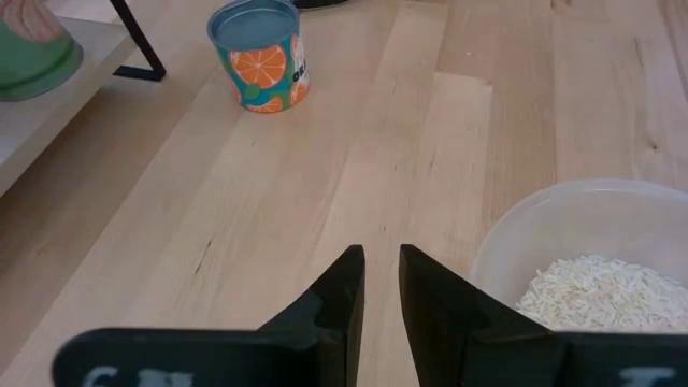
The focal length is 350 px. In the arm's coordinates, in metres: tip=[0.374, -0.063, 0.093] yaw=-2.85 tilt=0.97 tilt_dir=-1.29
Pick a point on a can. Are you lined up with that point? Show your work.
Can: pixel (254, 36)
Where the gripper would land if it went straight down: (366, 334)
Error right in the image ≈ -0.077 m
Error up in the image ≈ 0.190 m
Image right, in the arm's axes = (cos(yaw), sin(yaw)) = (cos(-2.85), sin(-2.85)) = (-0.958, -0.287)
Image up, in the arm's axes = (-sin(yaw), cos(yaw)) = (0.287, -0.958)
Move = error right × image right + error up × image up = -0.077 × (-0.958, -0.287) + 0.190 × (0.287, -0.958) = (0.128, -0.160) m
Target = tip + move = (0.374, -0.063) + (0.128, -0.160) = (0.502, -0.223) m
Distance to move = √(0.128² + (-0.160)²) = 0.205 m
Lined up (within 0.02 m)? 0.205 ≥ 0.02, so no
